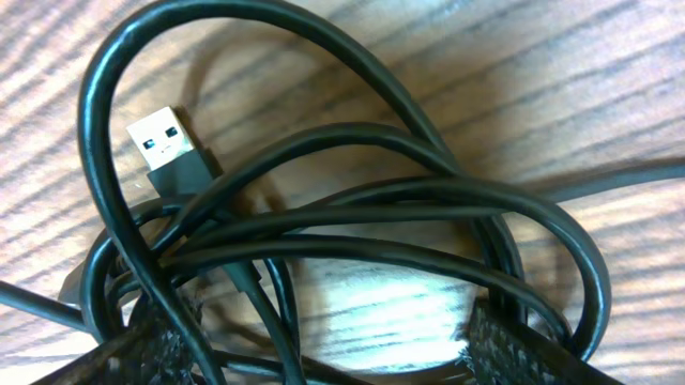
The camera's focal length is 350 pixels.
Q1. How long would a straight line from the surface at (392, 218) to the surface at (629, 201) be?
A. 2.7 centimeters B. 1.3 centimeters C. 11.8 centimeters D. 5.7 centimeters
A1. D

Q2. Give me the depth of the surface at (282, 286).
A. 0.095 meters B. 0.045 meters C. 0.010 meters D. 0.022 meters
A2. A

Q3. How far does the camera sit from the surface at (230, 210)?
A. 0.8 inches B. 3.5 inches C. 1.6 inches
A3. B

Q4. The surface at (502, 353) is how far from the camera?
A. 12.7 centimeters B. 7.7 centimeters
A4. B

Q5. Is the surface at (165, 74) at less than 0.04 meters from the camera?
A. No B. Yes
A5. A

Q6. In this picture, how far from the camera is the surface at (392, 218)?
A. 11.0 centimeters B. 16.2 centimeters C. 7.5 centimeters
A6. C

